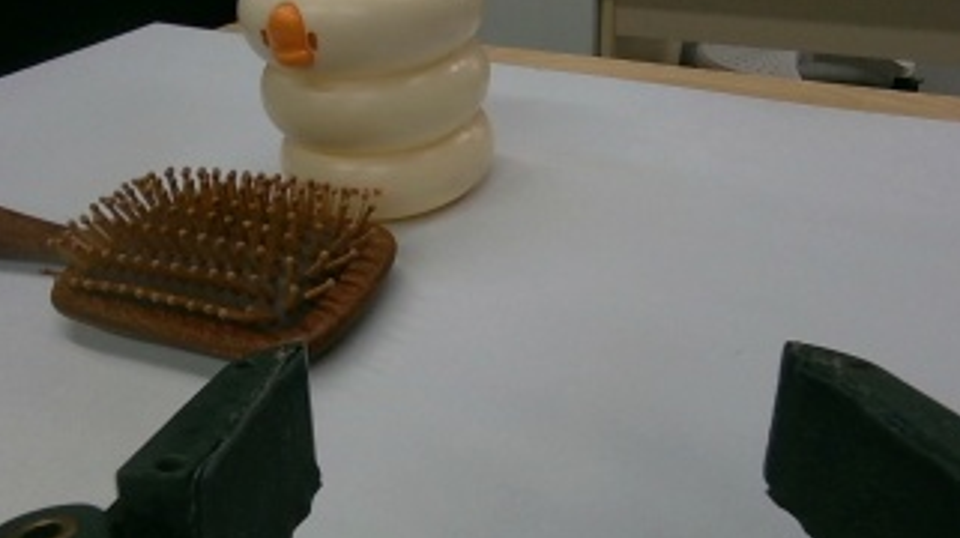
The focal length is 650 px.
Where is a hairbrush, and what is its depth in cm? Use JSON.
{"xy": [225, 264], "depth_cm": 23.3}
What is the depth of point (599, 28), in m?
1.402
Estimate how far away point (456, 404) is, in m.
0.208
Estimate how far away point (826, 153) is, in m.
0.316
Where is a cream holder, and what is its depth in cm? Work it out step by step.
Pixel: (375, 70)
Edge pixels: (264, 101), (480, 101)
Size in pixels = 480 - 264 = 216 px
Actual size ≈ 9.1 cm
Depth = focal length × actual size / size in pixels = 650 × 9.1 / 216 = 27.4 cm
